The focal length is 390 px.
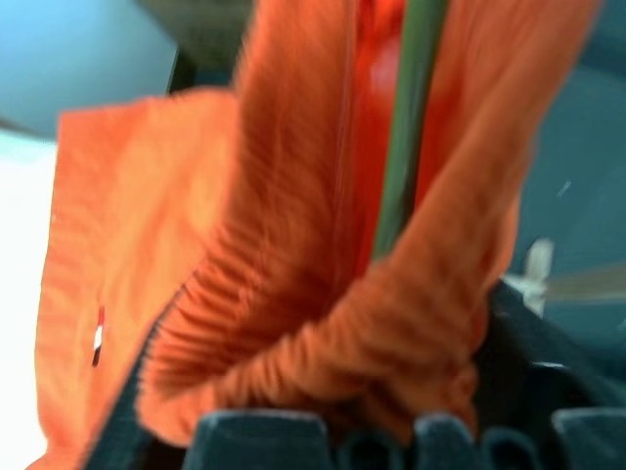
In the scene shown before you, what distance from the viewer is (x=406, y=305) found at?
0.238ft

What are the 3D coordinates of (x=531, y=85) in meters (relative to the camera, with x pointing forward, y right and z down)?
(0.077, 0.045, -0.030)

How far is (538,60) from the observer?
7.7cm

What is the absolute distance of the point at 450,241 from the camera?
0.08 metres

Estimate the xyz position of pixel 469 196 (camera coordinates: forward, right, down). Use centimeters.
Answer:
(7.7, 3.2, -0.8)

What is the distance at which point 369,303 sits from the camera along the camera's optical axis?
7.4cm

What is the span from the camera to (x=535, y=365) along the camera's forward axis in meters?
0.06

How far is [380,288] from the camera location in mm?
75

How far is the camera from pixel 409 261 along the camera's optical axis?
0.249 feet

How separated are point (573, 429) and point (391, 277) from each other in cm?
3.6

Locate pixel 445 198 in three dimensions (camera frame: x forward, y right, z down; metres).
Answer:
(0.078, 0.028, -0.007)

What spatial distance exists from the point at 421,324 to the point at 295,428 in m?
0.03

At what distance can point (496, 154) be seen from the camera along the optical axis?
7.7cm

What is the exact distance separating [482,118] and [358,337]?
0.167ft

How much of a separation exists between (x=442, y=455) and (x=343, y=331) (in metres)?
0.03

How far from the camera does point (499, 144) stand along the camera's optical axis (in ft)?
0.25

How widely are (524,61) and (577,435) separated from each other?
6.8cm

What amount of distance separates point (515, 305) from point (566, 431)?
26 mm
